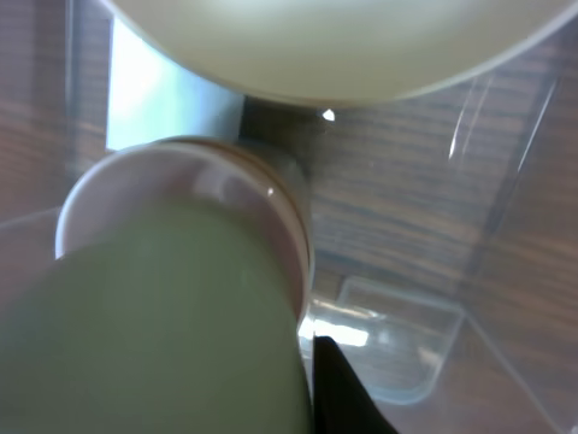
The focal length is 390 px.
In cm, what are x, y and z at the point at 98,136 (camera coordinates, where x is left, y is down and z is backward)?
(10.6, -4.5, -21.8)

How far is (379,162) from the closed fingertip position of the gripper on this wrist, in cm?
13.4

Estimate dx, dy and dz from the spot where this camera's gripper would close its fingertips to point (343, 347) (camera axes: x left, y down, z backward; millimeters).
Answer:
(-33, 47, -147)

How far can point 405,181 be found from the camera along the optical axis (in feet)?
0.673

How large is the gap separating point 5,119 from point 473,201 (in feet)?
0.866

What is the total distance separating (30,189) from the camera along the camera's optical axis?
0.767ft

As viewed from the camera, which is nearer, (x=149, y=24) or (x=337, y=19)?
(x=149, y=24)

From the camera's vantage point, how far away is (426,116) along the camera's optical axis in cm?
19.4

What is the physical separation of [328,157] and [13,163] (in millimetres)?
184

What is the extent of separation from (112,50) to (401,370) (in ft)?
0.807

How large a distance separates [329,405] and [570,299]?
0.698 ft

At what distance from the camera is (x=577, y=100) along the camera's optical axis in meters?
0.184

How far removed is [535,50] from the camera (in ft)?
0.588

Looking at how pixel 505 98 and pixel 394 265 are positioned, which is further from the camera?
pixel 394 265

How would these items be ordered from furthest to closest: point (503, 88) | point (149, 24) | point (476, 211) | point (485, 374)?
point (485, 374) > point (476, 211) > point (503, 88) > point (149, 24)

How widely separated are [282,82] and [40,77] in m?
0.172

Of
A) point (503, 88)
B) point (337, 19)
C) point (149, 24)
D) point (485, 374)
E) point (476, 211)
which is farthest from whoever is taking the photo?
point (485, 374)

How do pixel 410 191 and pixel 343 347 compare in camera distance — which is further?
pixel 343 347

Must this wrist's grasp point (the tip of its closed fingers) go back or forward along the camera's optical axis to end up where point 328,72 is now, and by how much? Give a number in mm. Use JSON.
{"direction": "forward", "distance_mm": 21}

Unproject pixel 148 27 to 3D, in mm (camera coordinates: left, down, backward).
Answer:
(38, -51, -105)

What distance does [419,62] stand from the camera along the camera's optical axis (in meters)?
0.116

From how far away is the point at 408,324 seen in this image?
0.762ft

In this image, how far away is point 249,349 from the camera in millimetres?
77

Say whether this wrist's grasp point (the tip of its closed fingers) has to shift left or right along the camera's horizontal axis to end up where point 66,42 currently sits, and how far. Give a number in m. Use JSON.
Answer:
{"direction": "left", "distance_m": 0.117}

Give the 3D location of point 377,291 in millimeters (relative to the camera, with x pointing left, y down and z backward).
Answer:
(-52, 43, -228)

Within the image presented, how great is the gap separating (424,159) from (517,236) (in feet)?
0.220

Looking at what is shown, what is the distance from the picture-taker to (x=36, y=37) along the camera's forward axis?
0.673ft
